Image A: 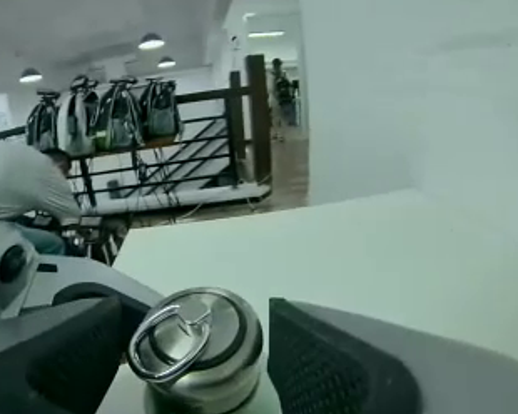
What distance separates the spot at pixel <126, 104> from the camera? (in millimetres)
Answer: About 1268 mm
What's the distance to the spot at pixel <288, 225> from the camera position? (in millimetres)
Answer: About 446 mm
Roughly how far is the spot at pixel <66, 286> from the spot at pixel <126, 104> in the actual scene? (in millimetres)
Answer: About 1488 mm
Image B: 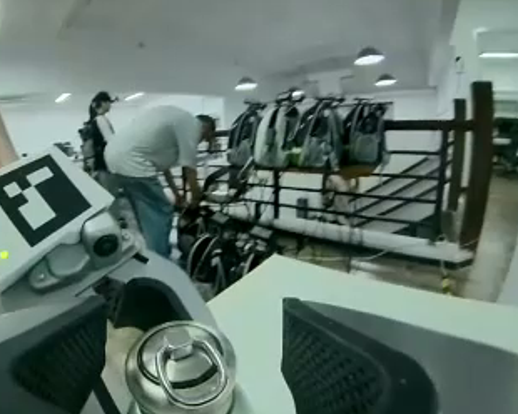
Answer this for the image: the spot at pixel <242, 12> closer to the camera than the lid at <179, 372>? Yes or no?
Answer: No
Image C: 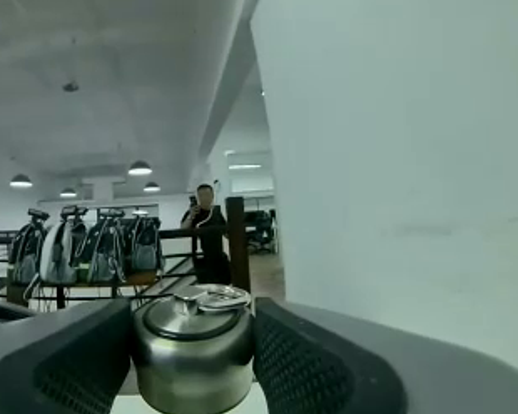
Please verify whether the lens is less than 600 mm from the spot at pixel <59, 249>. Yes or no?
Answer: No
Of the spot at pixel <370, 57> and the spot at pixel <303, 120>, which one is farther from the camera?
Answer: The spot at pixel <303, 120>
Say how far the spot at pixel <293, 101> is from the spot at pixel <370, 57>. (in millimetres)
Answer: About 403 mm
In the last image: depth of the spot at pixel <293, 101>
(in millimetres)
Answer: About 906 mm
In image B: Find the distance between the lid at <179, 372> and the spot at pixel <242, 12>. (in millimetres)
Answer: About 5506 mm
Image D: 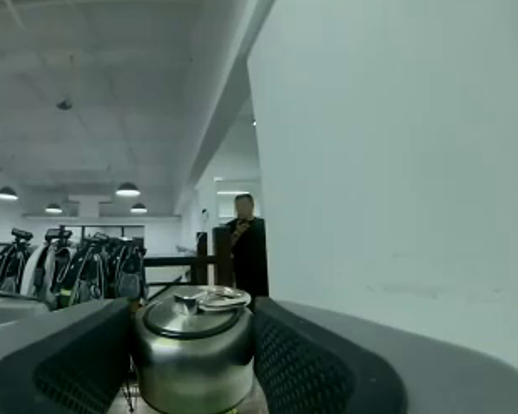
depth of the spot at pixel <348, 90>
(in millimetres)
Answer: About 611 mm
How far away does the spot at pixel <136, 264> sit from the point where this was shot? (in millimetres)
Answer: About 1729 mm
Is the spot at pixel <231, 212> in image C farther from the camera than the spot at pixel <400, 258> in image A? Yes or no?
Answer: Yes
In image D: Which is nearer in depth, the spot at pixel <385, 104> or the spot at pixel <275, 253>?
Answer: The spot at pixel <385, 104>
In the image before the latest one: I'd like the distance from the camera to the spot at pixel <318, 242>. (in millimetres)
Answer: About 877 mm
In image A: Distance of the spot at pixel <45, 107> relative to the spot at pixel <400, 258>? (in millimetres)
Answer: About 1854 mm
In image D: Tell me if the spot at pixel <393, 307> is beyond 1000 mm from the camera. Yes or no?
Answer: No
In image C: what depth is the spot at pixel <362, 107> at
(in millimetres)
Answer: About 597 mm
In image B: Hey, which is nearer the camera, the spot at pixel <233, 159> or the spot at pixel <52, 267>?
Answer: The spot at pixel <52, 267>
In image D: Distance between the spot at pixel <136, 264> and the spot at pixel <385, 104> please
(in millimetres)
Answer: About 1815 mm
